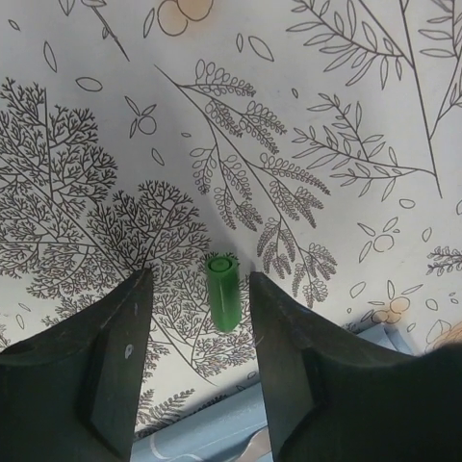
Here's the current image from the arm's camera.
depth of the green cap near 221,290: 0.146 meters
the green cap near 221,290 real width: 0.013 meters
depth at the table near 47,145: 0.119 meters
